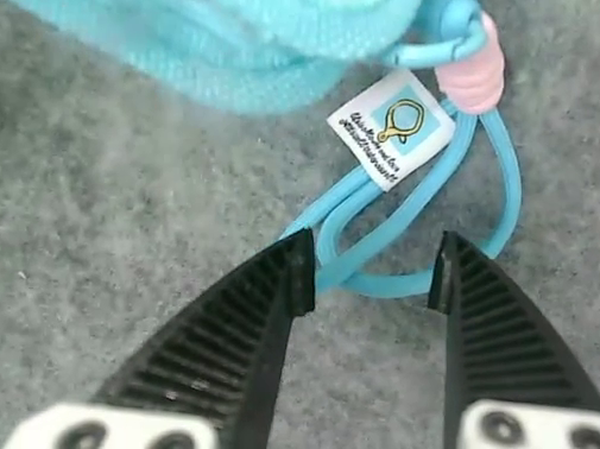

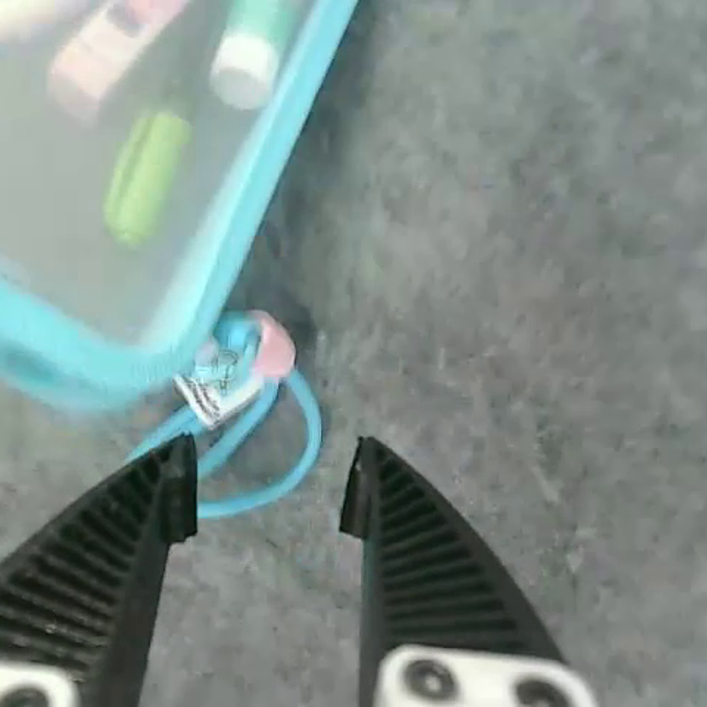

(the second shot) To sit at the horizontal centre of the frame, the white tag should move right.
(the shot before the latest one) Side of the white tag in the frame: right.
